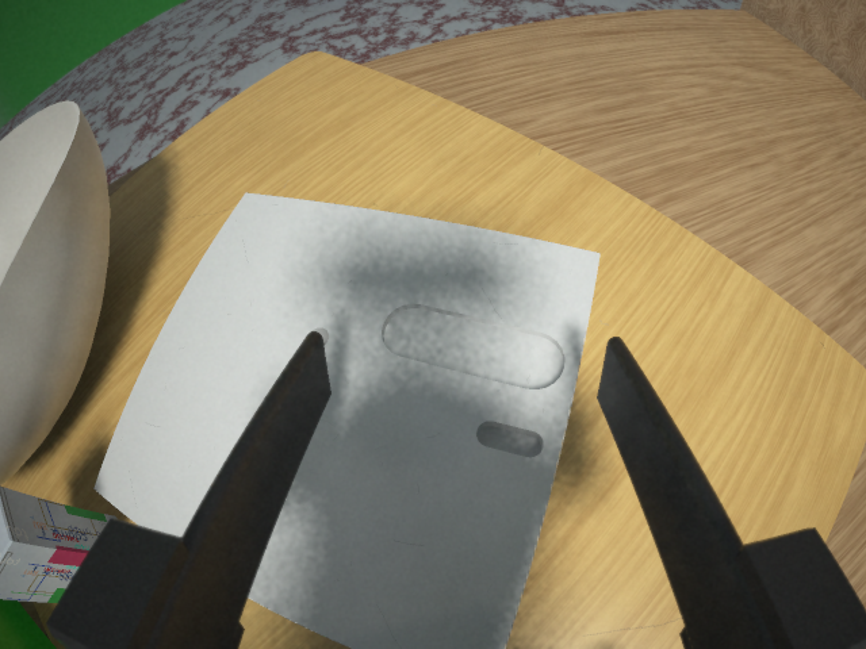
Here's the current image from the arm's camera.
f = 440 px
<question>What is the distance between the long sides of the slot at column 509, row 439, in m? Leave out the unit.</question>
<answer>0.009</answer>
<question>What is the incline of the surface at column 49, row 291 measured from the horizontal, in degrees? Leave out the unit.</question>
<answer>78</answer>
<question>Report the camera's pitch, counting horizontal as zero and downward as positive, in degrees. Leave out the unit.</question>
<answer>61</answer>
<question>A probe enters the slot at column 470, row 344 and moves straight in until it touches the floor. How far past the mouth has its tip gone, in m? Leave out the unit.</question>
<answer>0.003</answer>
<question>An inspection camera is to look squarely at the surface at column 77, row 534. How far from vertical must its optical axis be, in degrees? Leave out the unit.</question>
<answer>90</answer>
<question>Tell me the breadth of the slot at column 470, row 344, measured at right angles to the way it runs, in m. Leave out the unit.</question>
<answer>0.021</answer>
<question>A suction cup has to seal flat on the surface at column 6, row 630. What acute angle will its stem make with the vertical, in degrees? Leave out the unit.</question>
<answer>90</answer>
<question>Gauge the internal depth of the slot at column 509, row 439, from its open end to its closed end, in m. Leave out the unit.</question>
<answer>0.007</answer>
